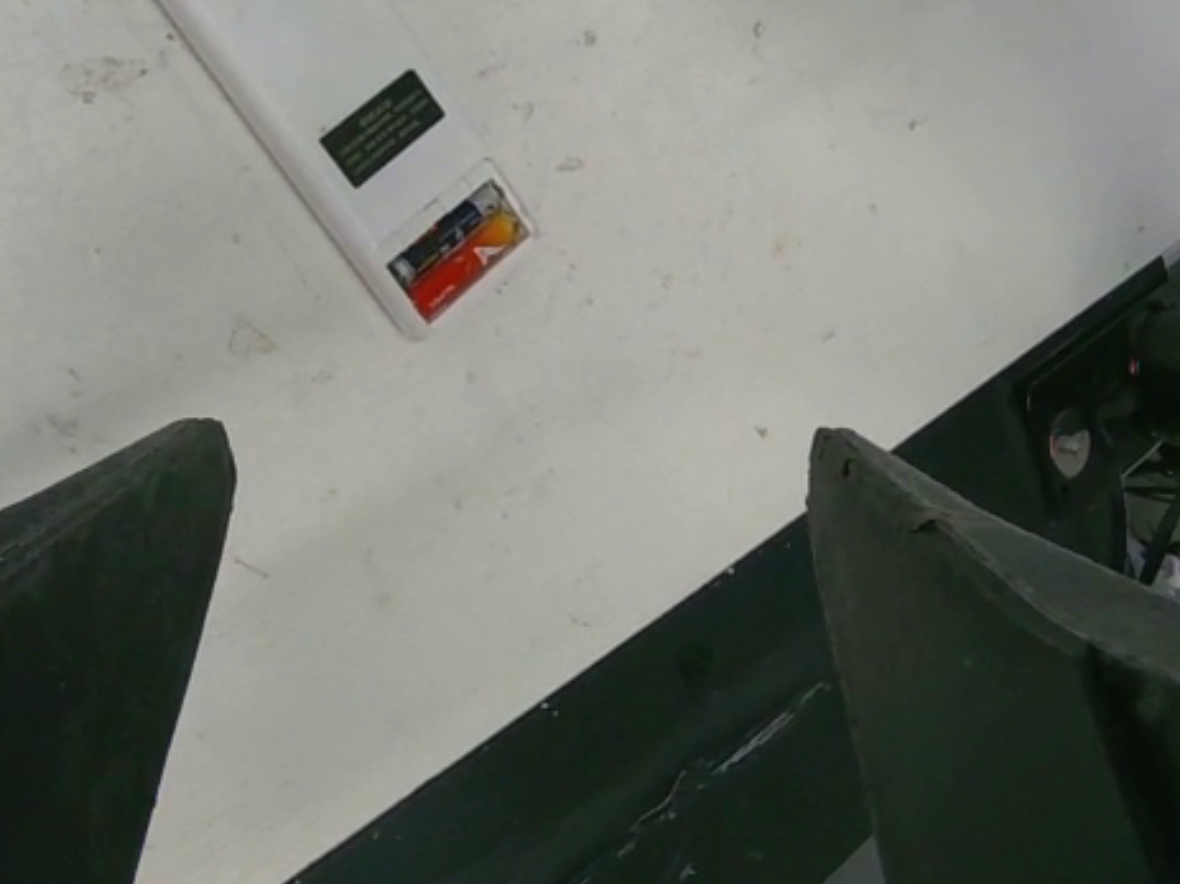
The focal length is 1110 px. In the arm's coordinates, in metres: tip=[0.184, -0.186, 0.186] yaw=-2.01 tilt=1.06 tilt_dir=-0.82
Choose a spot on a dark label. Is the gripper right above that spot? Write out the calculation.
Dark label: at (398, 115)
Where the gripper would land: (176, 412)
Offset right in the image: about 0.054 m
Offset up in the image: about 0.084 m
Image right, in the arm's axes = (cos(yaw), sin(yaw)) = (cos(-2.01), sin(-2.01)) = (-0.425, -0.905)
Image up, in the arm's axes = (-sin(yaw), cos(yaw)) = (0.905, -0.425)
Move = offset right * image right + offset up * image up = 0.054 * (-0.425, -0.905) + 0.084 * (0.905, -0.425) = (0.053, -0.085) m
Goal = tip + move = (0.184, -0.186) + (0.053, -0.085) = (0.237, -0.271) m
Distance to move = sqrt(0.053^2 + (-0.085)^2) = 0.100 m
Lined up (within 0.02 m)? 0.100 >= 0.02, so no
